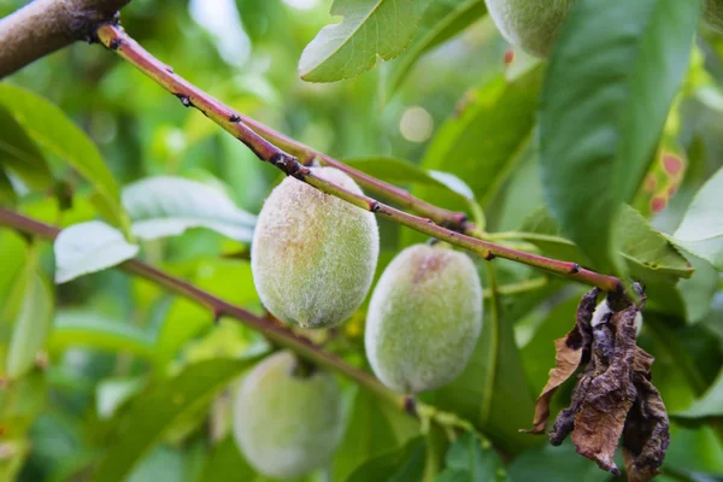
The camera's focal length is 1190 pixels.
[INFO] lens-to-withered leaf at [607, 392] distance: 29 cm
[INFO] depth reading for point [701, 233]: 32 cm
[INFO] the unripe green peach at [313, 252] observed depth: 31 cm
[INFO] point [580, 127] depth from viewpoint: 25 cm
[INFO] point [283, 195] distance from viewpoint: 32 cm
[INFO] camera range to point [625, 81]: 25 cm
